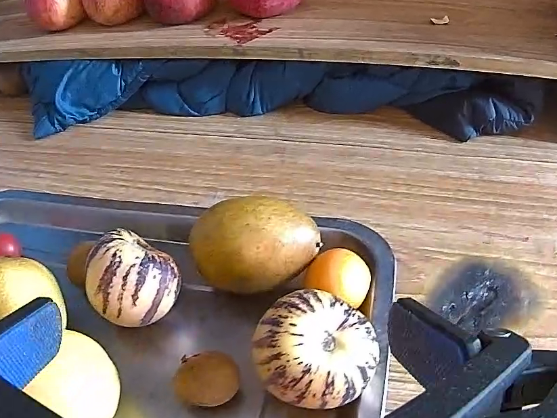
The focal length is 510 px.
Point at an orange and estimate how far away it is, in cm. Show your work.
Location: (337, 271)
Edges: (311, 262), (369, 286)
Apparent size = sqrt((369 - 311)^2 + (286 - 262)^2) = 63 px
True size: about 3.2 cm
Distance = focal length * true size / apparent size = 510 * 3.2 / 63 = 25.9 cm
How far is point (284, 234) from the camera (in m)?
0.247
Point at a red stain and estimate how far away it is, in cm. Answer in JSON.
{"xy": [239, 32], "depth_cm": 40.7}
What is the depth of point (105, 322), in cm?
27.4
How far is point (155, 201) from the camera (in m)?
0.356
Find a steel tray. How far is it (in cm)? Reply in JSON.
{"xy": [205, 317], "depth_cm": 26.9}
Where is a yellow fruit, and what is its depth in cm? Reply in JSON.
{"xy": [6, 283], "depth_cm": 23.8}
